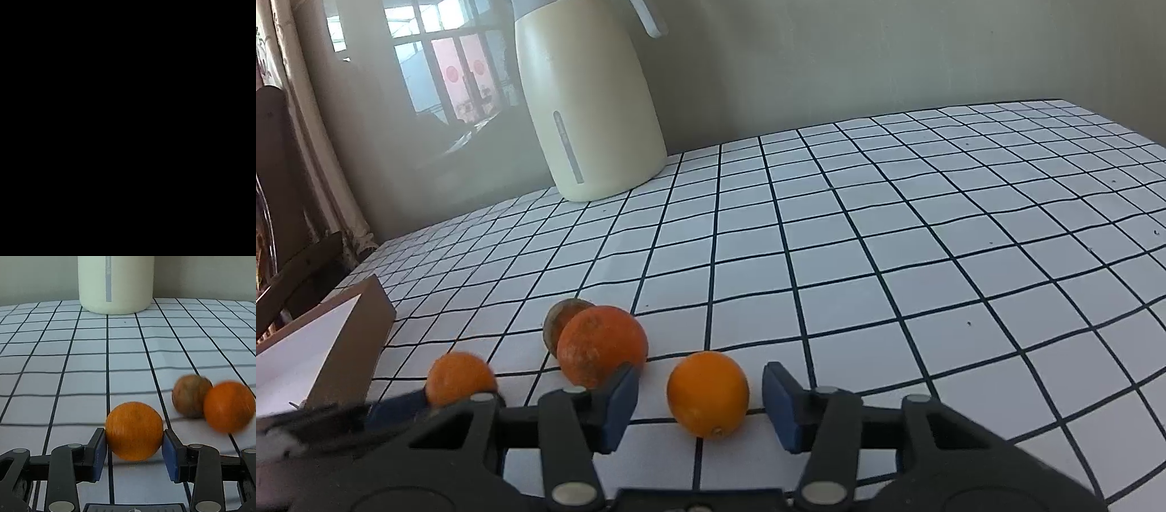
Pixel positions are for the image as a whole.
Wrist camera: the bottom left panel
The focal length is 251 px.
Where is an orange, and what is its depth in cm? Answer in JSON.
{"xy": [133, 430], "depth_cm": 13.1}
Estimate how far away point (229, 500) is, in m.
0.132
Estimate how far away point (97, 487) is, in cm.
14.5
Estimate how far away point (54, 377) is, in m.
0.248
